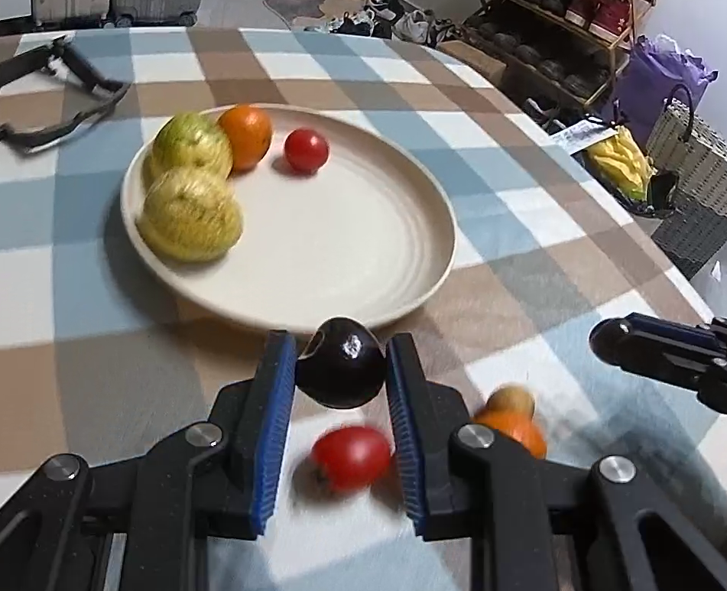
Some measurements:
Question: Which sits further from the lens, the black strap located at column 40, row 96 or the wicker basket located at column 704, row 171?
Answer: the wicker basket

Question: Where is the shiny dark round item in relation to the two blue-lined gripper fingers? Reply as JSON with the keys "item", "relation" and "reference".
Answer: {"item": "shiny dark round item", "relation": "between", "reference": "two blue-lined gripper fingers"}

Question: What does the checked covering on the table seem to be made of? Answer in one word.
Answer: Fabric

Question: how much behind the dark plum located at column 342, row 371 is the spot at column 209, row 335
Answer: roughly 92 millimeters

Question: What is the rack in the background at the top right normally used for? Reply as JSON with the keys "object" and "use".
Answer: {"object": "rack", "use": "storing shoes"}

